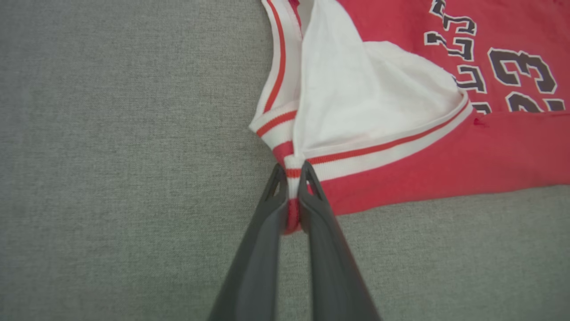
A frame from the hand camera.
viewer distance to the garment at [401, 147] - 13.5cm
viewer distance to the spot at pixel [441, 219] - 14.9cm
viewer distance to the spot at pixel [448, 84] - 15.0cm
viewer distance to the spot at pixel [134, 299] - 11.6cm
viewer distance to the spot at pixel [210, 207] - 13.1cm
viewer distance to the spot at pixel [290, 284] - 12.9cm
